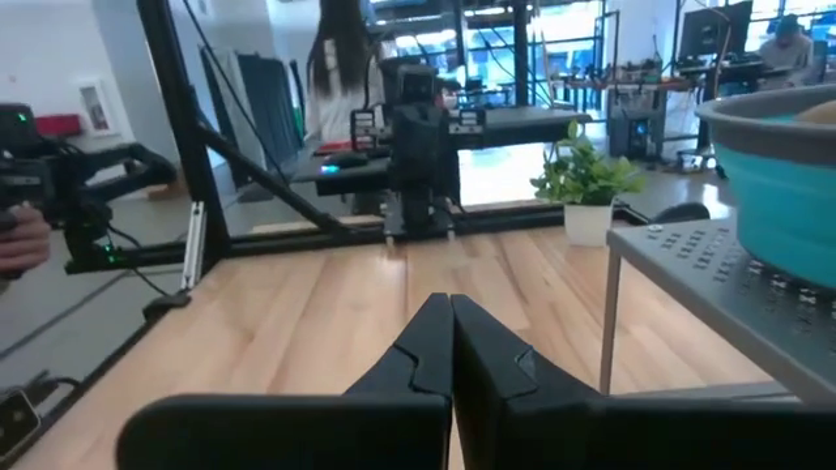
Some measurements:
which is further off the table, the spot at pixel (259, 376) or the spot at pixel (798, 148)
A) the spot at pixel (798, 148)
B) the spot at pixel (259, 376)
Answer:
A
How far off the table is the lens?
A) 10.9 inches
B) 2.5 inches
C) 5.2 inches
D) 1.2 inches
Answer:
A
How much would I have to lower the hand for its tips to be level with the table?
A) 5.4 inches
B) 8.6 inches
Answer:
B
